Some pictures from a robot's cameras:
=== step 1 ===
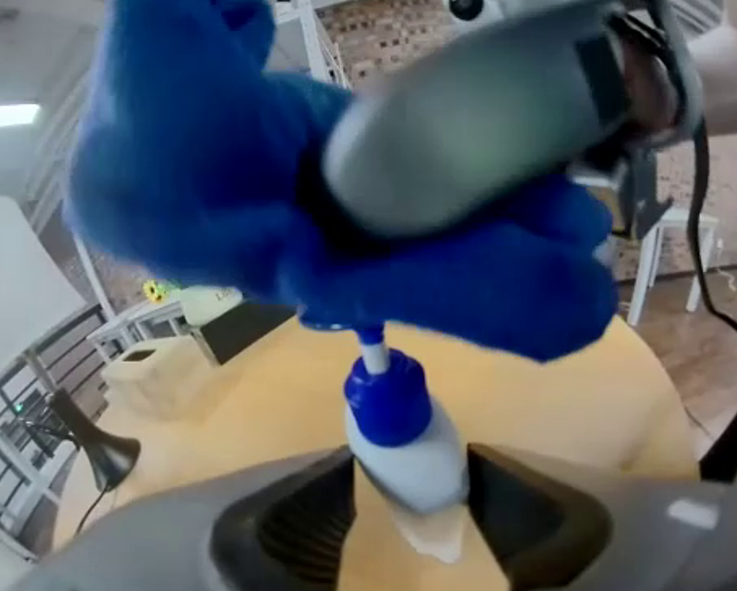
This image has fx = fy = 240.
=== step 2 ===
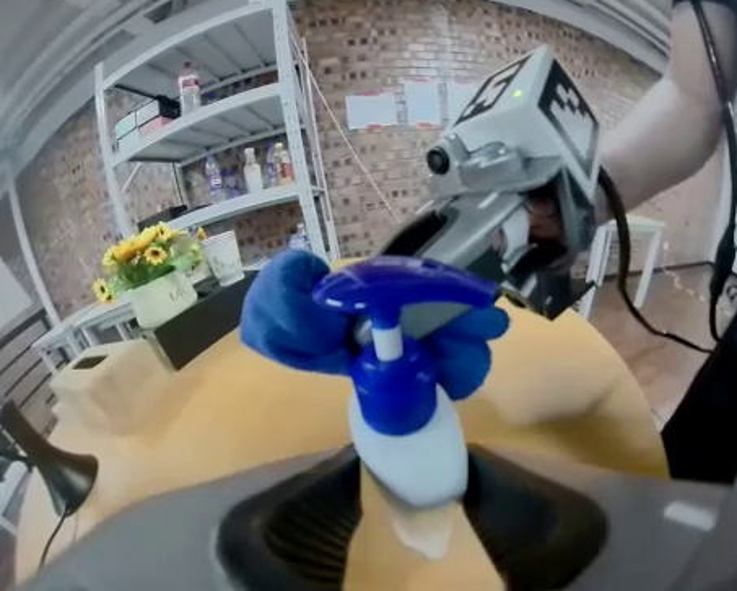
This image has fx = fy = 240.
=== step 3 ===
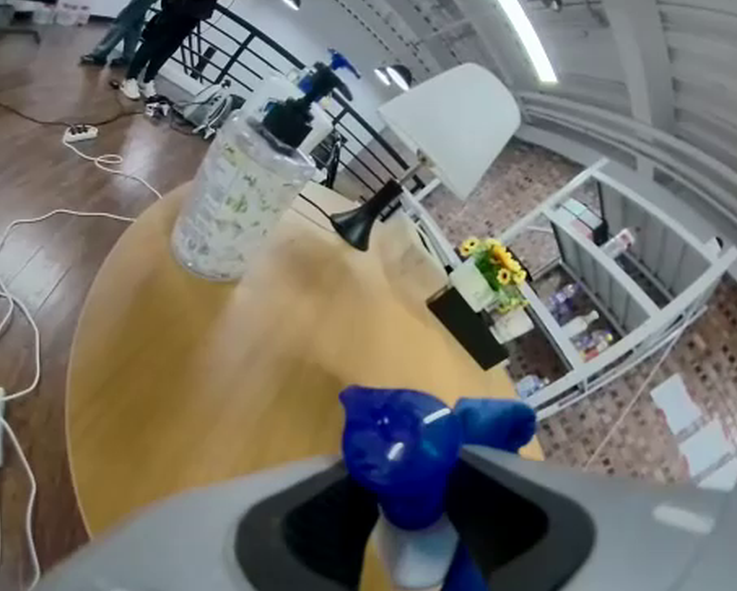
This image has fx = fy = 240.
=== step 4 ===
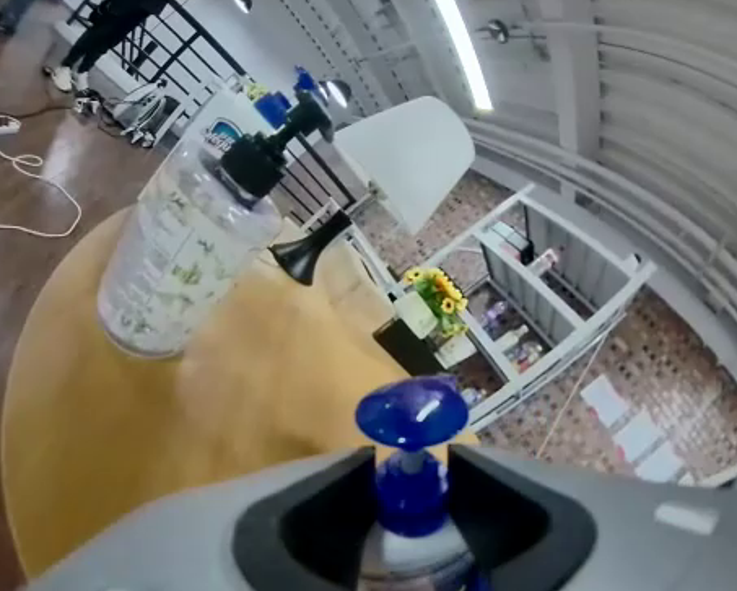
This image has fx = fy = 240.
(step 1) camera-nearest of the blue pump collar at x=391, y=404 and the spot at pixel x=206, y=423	The blue pump collar at x=391, y=404.
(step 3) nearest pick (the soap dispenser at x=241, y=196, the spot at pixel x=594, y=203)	The soap dispenser at x=241, y=196.
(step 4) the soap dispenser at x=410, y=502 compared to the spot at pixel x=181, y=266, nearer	The soap dispenser at x=410, y=502.
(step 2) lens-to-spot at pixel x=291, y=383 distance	28 cm.
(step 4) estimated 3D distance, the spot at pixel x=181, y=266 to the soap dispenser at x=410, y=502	14 cm.
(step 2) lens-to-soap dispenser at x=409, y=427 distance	7 cm.
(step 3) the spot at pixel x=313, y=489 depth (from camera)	6 cm.
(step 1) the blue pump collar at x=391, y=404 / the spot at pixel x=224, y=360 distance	45 cm.
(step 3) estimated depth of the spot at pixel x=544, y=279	161 cm.
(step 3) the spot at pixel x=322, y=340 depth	24 cm.
